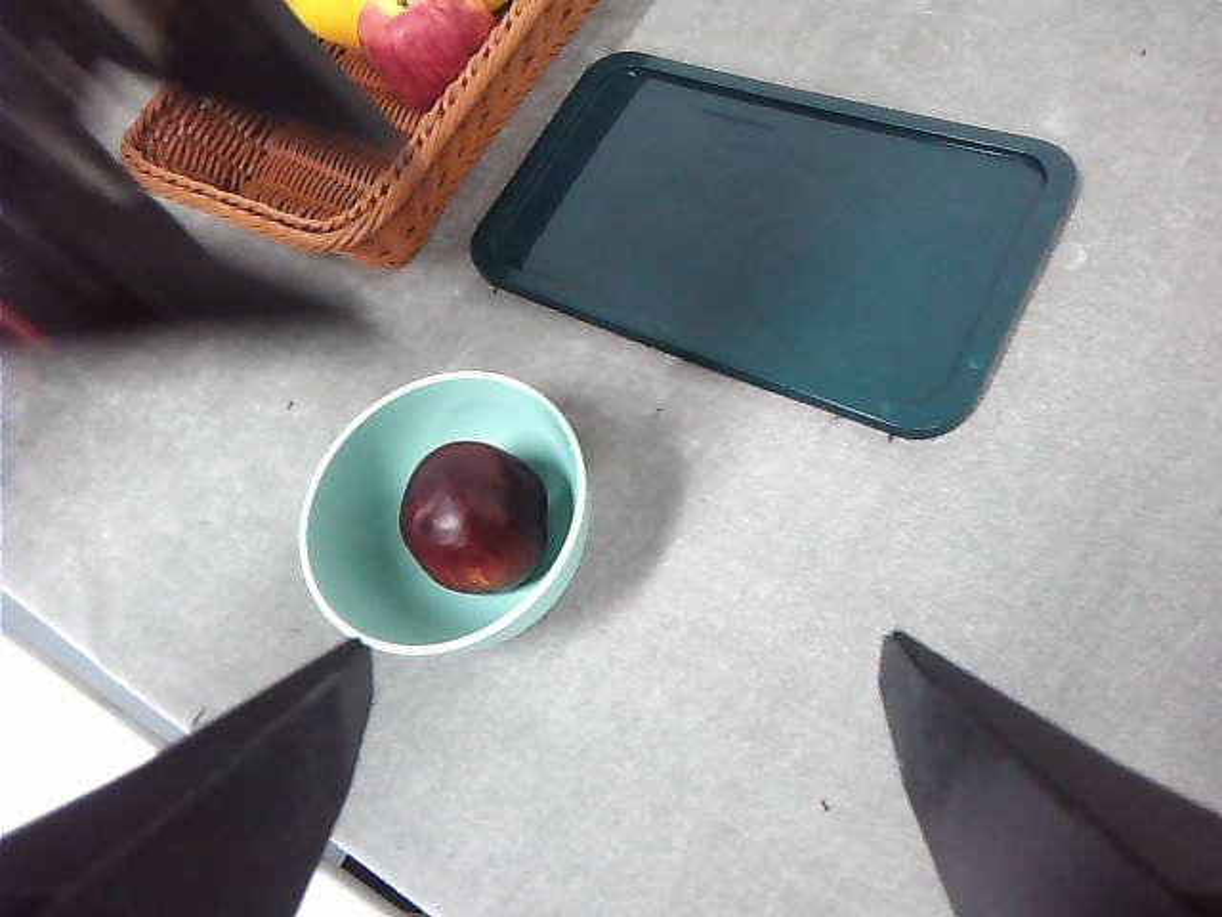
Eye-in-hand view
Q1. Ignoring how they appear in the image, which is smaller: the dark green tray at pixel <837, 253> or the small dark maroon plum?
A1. The small dark maroon plum

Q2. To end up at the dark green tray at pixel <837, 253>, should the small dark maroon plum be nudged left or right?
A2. Right

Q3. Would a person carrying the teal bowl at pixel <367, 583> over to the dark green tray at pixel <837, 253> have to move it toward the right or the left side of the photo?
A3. Right

